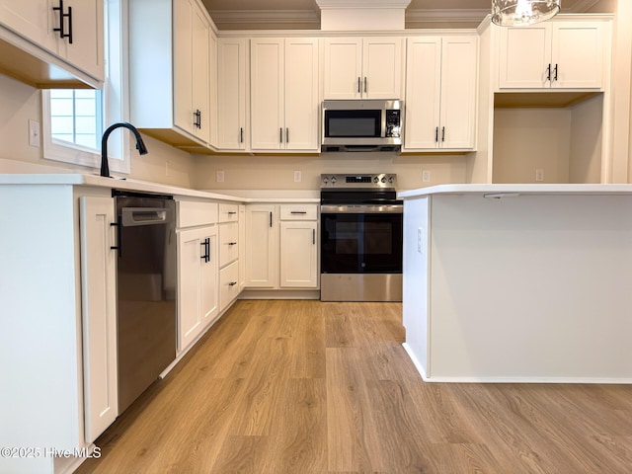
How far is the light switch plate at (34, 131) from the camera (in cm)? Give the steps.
Edges: (33, 120), (34, 146)
Actual span ≈ 11.3 cm
Apparent span = √((34 − 33)² + (146 − 120)²) = 26 px
Focal length ≈ 390 px
Distance from the camera = focal length × actual span / apparent span = 390 × 11.3 / 26 = 169.5 cm
